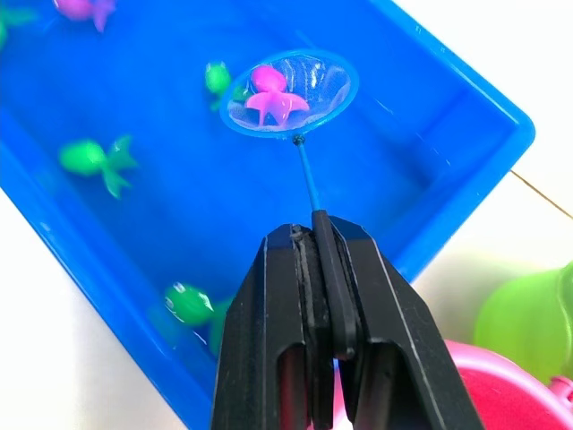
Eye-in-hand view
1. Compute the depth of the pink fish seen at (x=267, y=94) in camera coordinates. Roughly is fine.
Its depth is about 0.19 m.
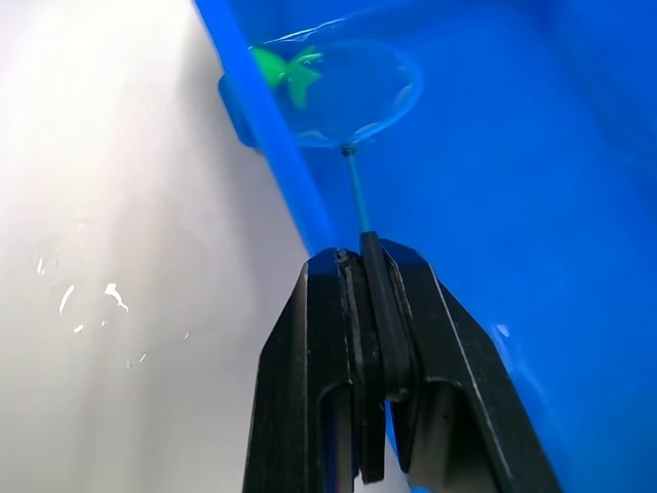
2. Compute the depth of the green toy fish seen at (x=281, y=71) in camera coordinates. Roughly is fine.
Its depth is about 0.19 m.
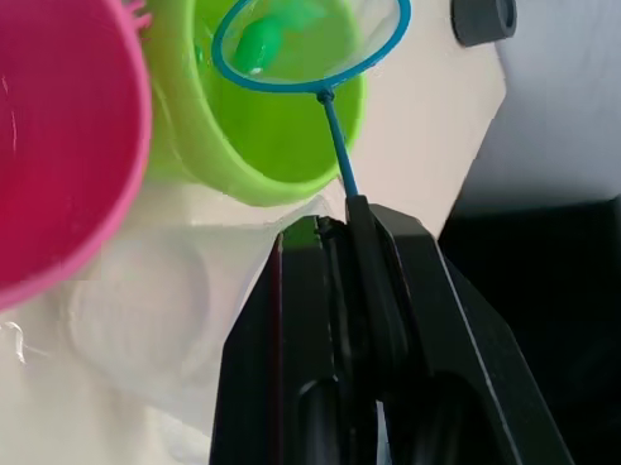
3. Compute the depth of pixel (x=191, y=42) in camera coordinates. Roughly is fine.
Its depth is about 0.17 m.
